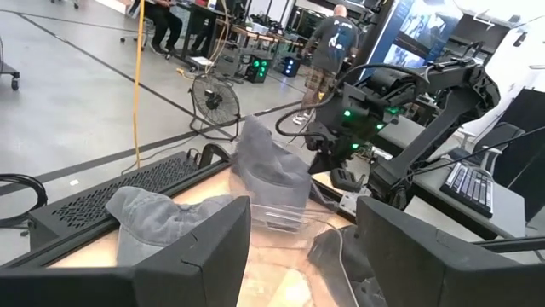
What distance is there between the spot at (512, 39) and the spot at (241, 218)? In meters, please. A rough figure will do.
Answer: 5.6
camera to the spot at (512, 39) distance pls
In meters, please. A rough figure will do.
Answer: 4.1
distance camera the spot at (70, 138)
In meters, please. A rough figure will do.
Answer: 2.0
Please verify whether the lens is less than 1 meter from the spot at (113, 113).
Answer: nope
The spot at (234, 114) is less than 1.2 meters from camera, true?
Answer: nope
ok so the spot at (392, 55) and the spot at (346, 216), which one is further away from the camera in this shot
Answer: spot at (392, 55)
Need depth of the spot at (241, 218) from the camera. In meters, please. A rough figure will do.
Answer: 0.1
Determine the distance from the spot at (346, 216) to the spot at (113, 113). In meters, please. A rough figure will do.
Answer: 2.5
